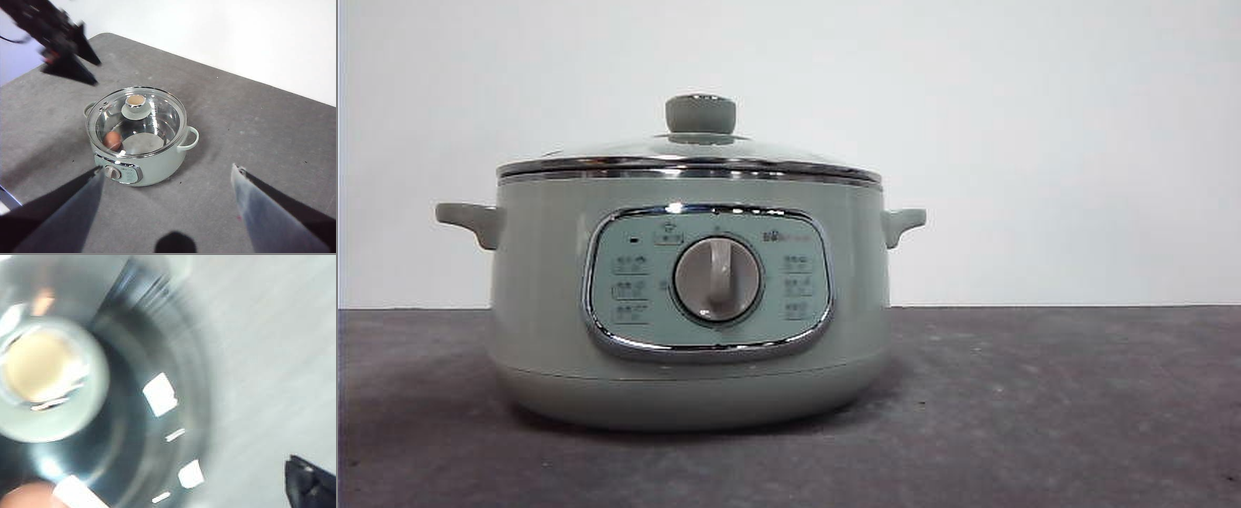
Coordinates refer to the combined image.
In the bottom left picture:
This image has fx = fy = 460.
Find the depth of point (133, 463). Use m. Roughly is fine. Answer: About 0.36 m
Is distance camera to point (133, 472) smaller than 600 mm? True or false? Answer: True
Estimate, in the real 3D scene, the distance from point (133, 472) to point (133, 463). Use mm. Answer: About 9 mm
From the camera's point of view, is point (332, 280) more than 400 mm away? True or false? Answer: True
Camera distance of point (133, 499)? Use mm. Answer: About 331 mm
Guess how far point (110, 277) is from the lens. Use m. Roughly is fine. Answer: About 0.32 m
